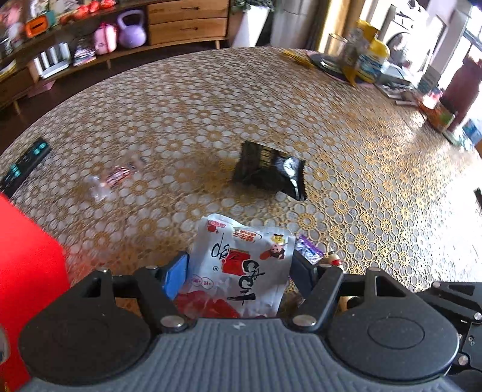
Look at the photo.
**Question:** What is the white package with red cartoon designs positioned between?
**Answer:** The two gripper fingers

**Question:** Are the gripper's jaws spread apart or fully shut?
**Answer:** Spread apart

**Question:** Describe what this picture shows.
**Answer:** A black gripper is at a white package with red cartoon designs on a table with a honeycomb-patterned surface, with a black packet, a small clear wrapper and other clutter around it.

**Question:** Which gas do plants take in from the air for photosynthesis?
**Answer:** Carbon dioxide

